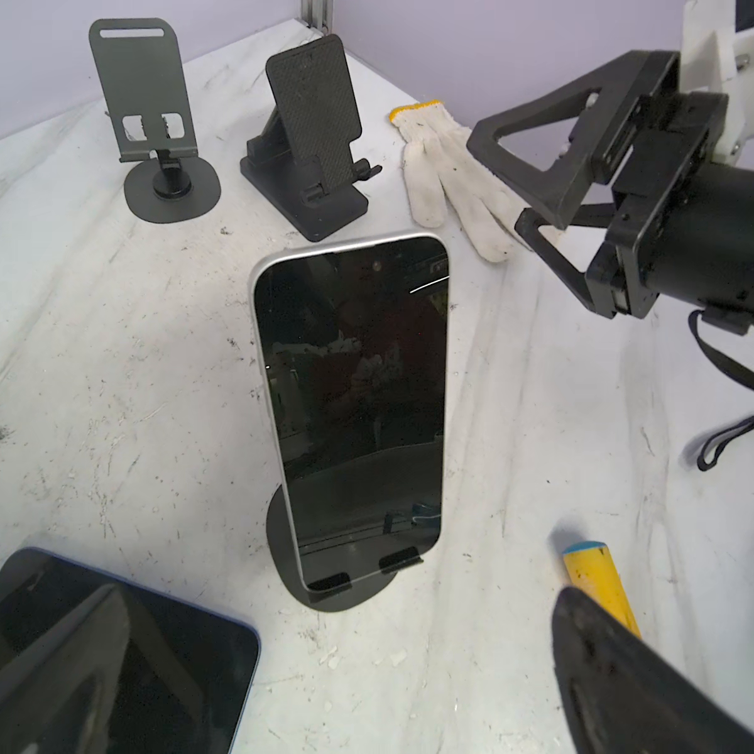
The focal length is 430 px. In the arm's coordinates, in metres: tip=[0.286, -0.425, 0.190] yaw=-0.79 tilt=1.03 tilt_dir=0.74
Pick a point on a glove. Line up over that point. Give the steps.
Glove: at (433, 149)
Where the gripper would land: (317, 643)
Gap right in the picture ≈ 0.106 m
Gap up in the picture ≈ 0.397 m
Picture right, in the arm's axes = (cos(yaw), sin(yaw)) = (cos(-0.79), sin(-0.79)) = (0.704, -0.710)
Picture up, in the arm's axes = (-sin(yaw), cos(yaw)) = (0.710, 0.704)
Move = gap right · picture right + gap up · picture up = 0.106 · (0.704, -0.710) + 0.397 · (0.710, 0.704) = (0.356, 0.204) m
New position = tip + move = (0.286, -0.425) + (0.356, 0.204) = (0.642, -0.221) m
Length of the move = √(0.356² + 0.204²) = 0.410 m
Lined up to begin with (within 0.02 m)? 0.410 ≥ 0.02, so no
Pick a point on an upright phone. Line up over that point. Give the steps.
Upright phone: at (354, 404)
Where the gripper would land: (317, 643)
Gap right in the picture ≈ 0.008 m
Gap up in the picture ≈ 0.068 m
Picture right, in the arm's axes = (cos(yaw), sin(yaw)) = (cos(-0.79), sin(-0.79)) = (0.704, -0.710)
Picture up, in the arm's axes = (-sin(yaw), cos(yaw)) = (0.710, 0.704)
Move = gap right · picture right + gap up · picture up = 0.008 · (0.704, -0.710) + 0.068 · (0.710, 0.704) = (0.054, 0.042) m
New position = tip + move = (0.286, -0.425) + (0.054, 0.042) = (0.340, -0.383) m
Length of the move = √(0.054² + 0.042²) = 0.068 m
Lined up to begin with (within 0.02 m)? 0.068 ≥ 0.02, so no
